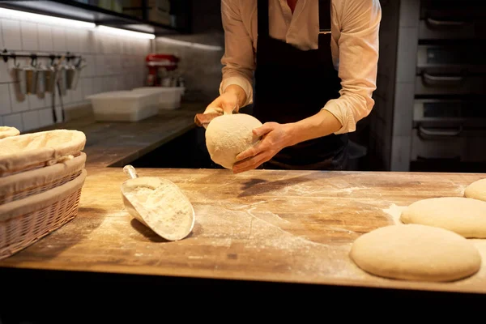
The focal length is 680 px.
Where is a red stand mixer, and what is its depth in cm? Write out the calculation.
Pixel: (162, 70)
Edges: (155, 53), (168, 86)
Span in the image = √((168 − 155)² + (86 − 53)²) = 35 px
Actual span ≈ 20.3 cm
Distance from the camera = focal length × actual span ÷ span in the image = 680 × 20.3 ÷ 35 = 394.4 cm
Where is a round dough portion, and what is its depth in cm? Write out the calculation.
Pixel: (415, 253)
Edges: (351, 249), (480, 258)
Span in the image = √((480 − 351)² + (258 − 249)²) = 129 px
Actual span ≈ 28.0 cm
Distance from the camera = focal length × actual span ÷ span in the image = 680 × 28.0 ÷ 129 = 147.6 cm
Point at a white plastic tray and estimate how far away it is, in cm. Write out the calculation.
Pixel: (124, 105)
Edges: (92, 106), (156, 104)
Span in the image = √((156 − 92)² + (106 − 104)²) = 64 px
Actual span ≈ 29.1 cm
Distance from the camera = focal length × actual span ÷ span in the image = 680 × 29.1 ÷ 64 = 309.2 cm
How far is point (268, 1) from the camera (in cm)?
209.7
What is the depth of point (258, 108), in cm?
231.7
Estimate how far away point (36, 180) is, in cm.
153.1
